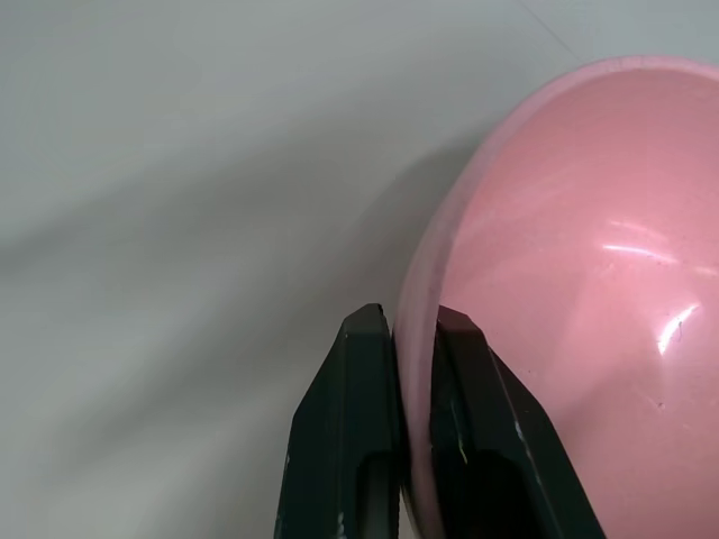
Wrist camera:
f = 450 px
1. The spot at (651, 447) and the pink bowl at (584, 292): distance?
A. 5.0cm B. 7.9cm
A
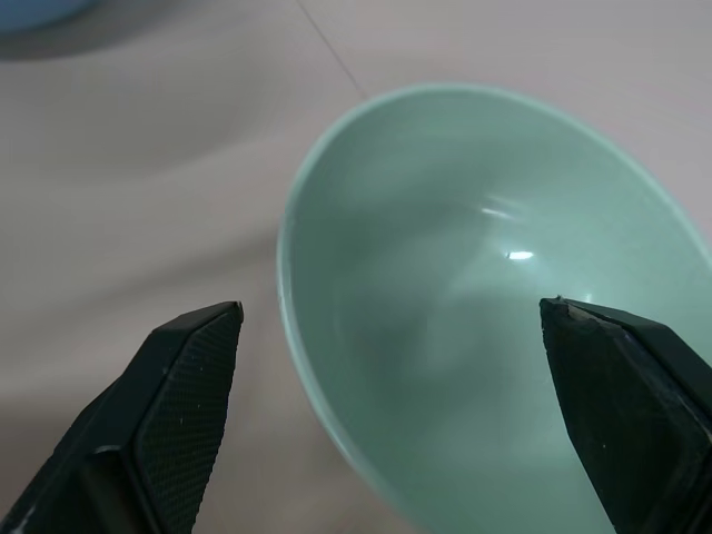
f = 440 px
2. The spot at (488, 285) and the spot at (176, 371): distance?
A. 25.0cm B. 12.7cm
B
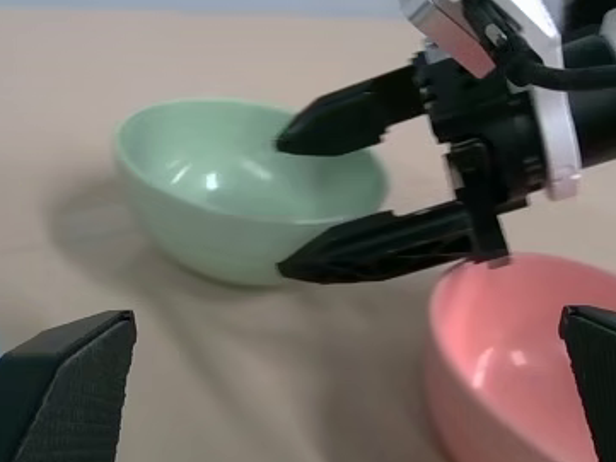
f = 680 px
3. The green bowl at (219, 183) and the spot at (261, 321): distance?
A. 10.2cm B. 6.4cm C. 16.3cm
A
